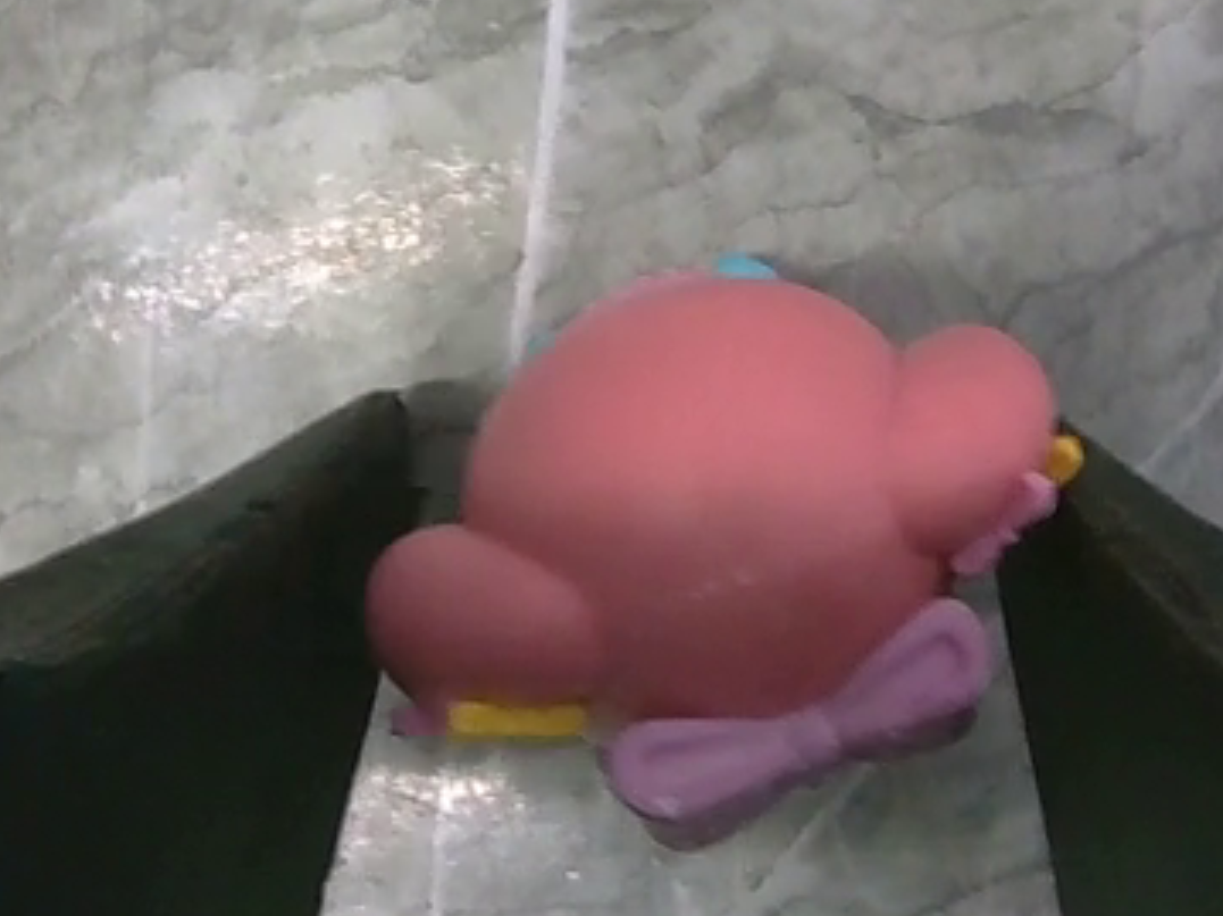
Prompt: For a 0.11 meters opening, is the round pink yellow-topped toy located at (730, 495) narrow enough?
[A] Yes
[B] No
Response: [A] Yes

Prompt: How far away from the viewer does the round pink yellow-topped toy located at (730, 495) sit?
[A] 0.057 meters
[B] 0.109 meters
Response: [B] 0.109 meters

